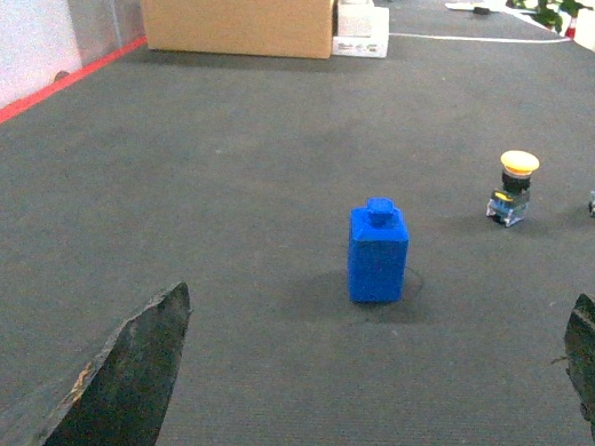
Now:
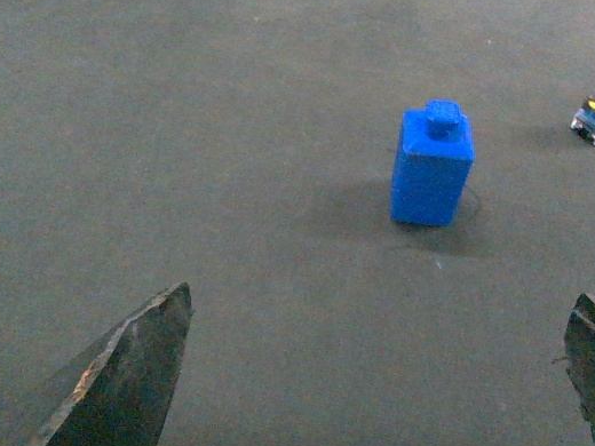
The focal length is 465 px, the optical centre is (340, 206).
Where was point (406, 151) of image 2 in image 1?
[355, 239]
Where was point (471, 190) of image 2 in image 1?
[413, 270]
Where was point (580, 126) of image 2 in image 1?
[494, 213]
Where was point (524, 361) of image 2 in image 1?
[475, 401]
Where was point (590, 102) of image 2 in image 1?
[496, 193]
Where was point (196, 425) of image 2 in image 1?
out of view
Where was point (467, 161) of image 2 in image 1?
[404, 242]
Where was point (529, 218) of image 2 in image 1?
[463, 288]
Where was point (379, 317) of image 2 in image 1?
[349, 380]
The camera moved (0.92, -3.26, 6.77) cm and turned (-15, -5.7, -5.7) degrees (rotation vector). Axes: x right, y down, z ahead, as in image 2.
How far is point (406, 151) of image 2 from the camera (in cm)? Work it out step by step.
In image 1: (355, 239)
Lens distortion: small
Without the rotation = (355, 239) rotated by (15, 5.7, 5.7) degrees = (405, 120)
Parallax in y = 120 - 151 = -31 px
Pixels from centre = 120 - 206 = -86 px
Depth = (focal length * move down - pixels from centre * move ahead) / parallax = (465 * (-3.26) - (-86) * 6.77) / (-31) = (-1515.9 - (-582.22)) / (-31) = -933.68 / (-31) = 30.1 cm
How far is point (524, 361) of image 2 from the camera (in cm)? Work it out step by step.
In image 1: (475, 401)
Lens distortion: small
Without the rotation = (475, 401) rotated by (15, 5.7, 5.7) degrees = (501, 287)
Parallax in y = 287 - 361 = -74 px
Pixels from centre = 287 - 206 = 81 px
Depth = (focal length * move down - pixels from centre * move ahead) / parallax = (465 * (-3.26) - 81 * 6.77) / (-74) = (-1515.9 - 548.37) / (-74) = -2064.27 / (-74) = 27.9 cm
